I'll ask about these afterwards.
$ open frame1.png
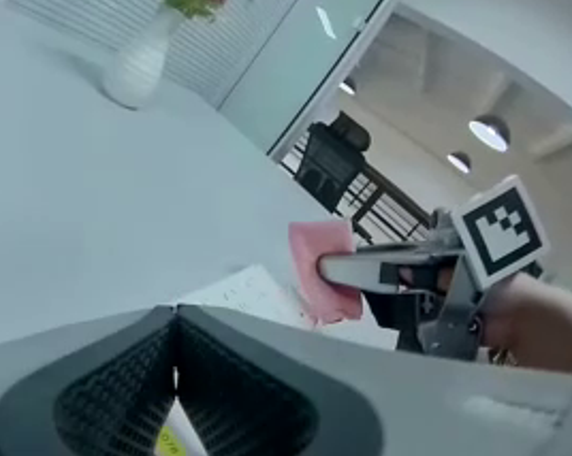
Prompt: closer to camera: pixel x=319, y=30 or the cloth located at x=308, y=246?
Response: the cloth located at x=308, y=246

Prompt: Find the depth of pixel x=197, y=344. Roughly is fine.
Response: 4 inches

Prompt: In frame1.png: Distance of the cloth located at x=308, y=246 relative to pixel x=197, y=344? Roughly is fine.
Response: 10 inches

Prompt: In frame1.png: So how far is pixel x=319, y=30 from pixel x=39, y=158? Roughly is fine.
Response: 73 inches

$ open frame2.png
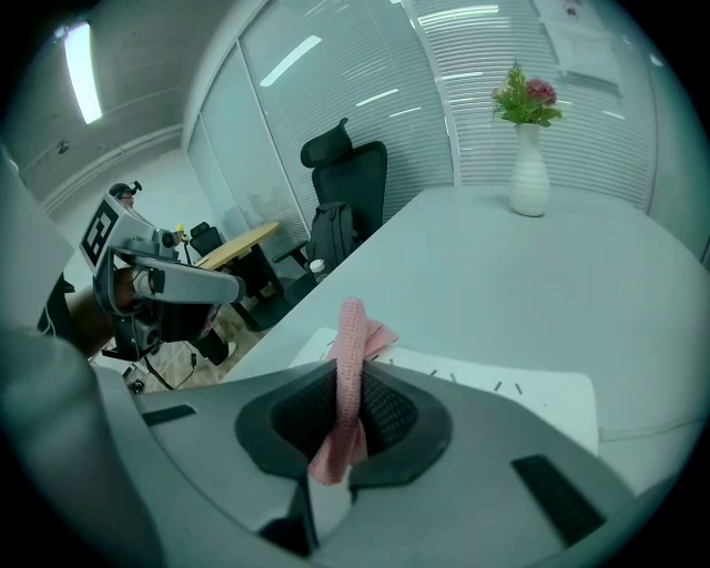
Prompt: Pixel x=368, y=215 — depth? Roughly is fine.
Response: 32 inches

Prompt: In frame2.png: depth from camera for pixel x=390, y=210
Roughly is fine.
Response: 36 inches

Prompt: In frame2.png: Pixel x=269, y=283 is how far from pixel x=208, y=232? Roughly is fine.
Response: 67 inches

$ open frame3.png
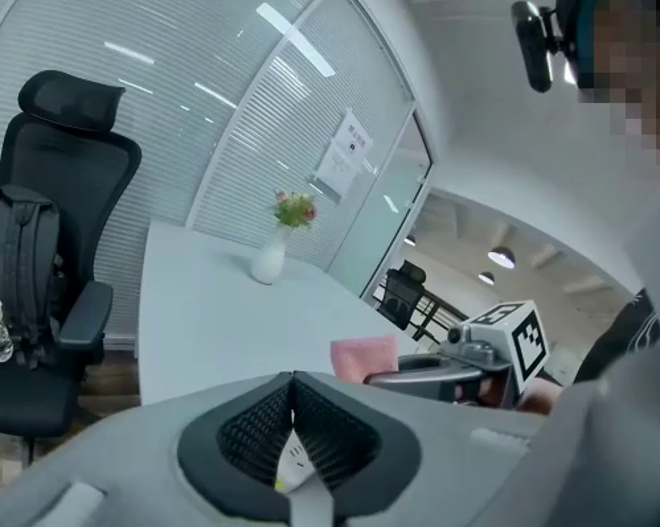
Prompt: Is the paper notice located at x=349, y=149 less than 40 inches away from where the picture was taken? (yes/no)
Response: no

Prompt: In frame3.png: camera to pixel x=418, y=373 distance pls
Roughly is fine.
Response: 6 inches

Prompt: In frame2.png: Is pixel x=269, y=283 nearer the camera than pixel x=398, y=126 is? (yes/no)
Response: no

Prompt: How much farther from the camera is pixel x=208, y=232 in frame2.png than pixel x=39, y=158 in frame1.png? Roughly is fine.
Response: 84 inches

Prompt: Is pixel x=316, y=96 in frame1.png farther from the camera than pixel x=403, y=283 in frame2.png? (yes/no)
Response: yes

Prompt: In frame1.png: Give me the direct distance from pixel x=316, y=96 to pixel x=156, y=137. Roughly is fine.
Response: 76 inches

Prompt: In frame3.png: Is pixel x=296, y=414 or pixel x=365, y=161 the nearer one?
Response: pixel x=296, y=414

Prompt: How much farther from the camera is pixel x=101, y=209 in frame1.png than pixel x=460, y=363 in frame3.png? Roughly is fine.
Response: 3 inches

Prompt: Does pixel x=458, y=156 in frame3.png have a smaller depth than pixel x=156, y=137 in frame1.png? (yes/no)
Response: no

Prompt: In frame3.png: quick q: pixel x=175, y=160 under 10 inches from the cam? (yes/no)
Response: no

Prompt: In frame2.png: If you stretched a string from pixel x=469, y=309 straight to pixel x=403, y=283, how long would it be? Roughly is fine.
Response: 4 inches

